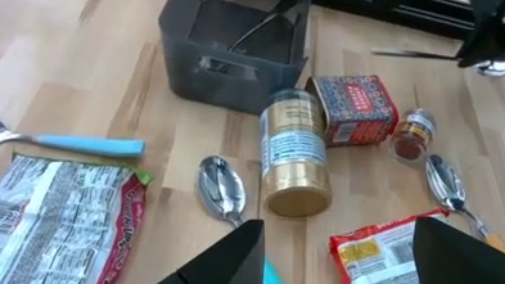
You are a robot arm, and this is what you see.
1. Someone wants to drag the gold-lidded jar at (x=292, y=158) to the small jar at (x=411, y=138). Do they drag it right or left in the picture?
right
2. Take the gold-lidded jar at (x=292, y=158) as the reference point: in the frame, is the small red box at (x=360, y=113) up or down from it?
up
3. Identify the direction, left or right, in which the small red box at (x=360, y=113) must move to be horizontally centred in the picture.
left
